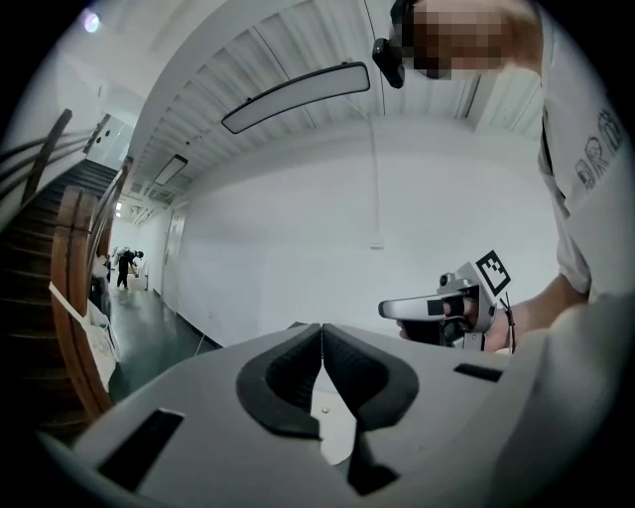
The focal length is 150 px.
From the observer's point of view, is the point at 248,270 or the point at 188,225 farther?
the point at 188,225

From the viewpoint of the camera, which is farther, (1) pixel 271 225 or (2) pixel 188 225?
(2) pixel 188 225

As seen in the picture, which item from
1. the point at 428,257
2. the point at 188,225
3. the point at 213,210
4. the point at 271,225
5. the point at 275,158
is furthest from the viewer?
the point at 188,225

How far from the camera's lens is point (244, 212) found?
1500mm

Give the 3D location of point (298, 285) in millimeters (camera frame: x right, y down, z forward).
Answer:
(-159, 259, 1155)

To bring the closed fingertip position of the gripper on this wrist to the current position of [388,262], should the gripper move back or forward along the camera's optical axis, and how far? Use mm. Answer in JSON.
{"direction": "forward", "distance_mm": 836}

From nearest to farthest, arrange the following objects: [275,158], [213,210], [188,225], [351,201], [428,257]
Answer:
[428,257]
[351,201]
[275,158]
[213,210]
[188,225]

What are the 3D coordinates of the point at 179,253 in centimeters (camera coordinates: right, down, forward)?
(-246.9, 1.8, 208.9)

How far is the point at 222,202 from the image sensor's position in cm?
170.5

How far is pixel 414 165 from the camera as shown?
0.95 m

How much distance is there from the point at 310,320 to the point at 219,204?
1.82 m

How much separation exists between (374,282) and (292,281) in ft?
2.06

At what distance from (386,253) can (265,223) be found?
3.543ft

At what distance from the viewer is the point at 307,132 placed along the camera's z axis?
1368 mm

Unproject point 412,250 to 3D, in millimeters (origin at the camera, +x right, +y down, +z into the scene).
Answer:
(623, -13, 900)

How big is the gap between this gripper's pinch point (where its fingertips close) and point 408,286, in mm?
978

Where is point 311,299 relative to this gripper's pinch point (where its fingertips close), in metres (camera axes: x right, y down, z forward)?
(-0.064, 0.300, 0.991)

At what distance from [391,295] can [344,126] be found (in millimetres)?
1578

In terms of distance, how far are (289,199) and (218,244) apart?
105.6 centimetres

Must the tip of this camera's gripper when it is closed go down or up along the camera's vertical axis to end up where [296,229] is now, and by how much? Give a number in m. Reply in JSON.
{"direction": "up", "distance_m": 0.244}

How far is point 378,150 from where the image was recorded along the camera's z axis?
3.493ft

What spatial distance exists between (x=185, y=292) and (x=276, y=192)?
7.009ft

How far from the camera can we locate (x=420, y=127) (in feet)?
3.12

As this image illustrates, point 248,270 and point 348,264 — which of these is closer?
point 348,264

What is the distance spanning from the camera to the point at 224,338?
4.595 feet

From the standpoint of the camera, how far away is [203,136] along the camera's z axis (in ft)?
4.42

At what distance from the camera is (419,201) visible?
3.003ft
